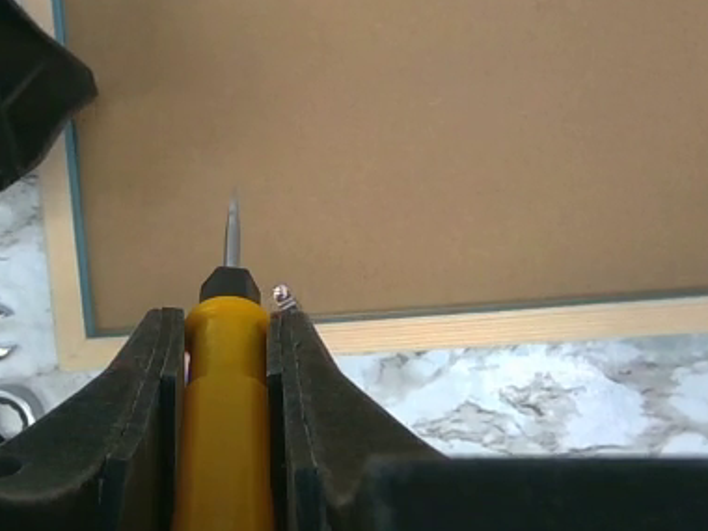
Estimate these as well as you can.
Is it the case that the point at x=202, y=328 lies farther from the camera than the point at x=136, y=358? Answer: yes
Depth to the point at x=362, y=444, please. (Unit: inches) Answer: 3.2 inches
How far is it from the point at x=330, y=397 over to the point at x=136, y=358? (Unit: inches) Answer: 1.3 inches
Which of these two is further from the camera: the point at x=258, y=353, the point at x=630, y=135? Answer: the point at x=630, y=135
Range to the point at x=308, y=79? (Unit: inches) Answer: 12.5 inches
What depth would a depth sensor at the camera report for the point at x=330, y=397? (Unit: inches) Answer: 3.8 inches
